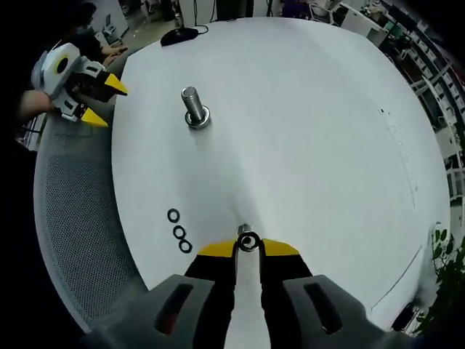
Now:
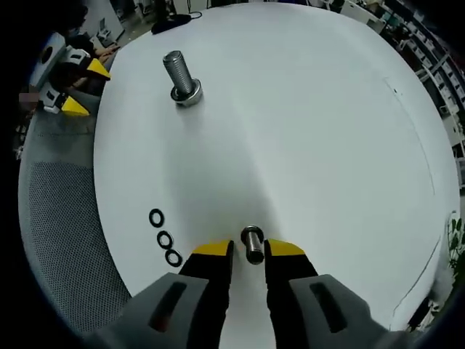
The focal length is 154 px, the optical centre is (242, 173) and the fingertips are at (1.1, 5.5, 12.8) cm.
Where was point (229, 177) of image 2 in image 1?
[230, 188]
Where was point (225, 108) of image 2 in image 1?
[228, 133]
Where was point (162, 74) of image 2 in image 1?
[174, 93]
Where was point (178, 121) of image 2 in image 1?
[190, 140]
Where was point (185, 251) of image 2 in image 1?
[195, 241]
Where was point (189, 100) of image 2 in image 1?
[200, 125]
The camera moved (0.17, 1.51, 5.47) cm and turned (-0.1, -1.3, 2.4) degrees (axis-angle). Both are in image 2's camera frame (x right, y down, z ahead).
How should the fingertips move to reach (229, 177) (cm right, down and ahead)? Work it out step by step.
Same point in image 1: (230, 188)
Lens distortion: too large to triangulate
Estimated depth: about 14.3 cm
Right of the camera = (x - centre x) * depth / focal length = (229 - 242) * 14.3 / 154 = -1.2 cm
Down from the camera = (y - centre y) * depth / focal length = (177 - 173) * 14.3 / 154 = 0.4 cm
From the fingertips = (right, down, depth) - fingertips = (-1.2, 0.4, 14.3) - (1.1, 5.5, 12.8) = (-2.3, -5.1, 1.5) cm
Between the fingers? no
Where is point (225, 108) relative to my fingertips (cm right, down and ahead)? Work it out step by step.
Same point in image 1: (228, 133)
Lens distortion: too large to triangulate
Estimated depth: about 15.9 cm
Right of the camera: about -1.9 cm
Down from the camera: about -7.1 cm
From the fingertips = (right, down, depth) - fingertips = (-1.9, -7.1, 15.9) - (1.1, 5.5, 12.8) = (-3.0, -12.6, 3.1) cm
Between the fingers? no
